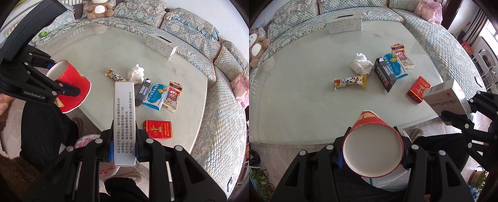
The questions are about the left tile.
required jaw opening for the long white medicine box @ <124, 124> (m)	0.020
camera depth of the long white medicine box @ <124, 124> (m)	0.083
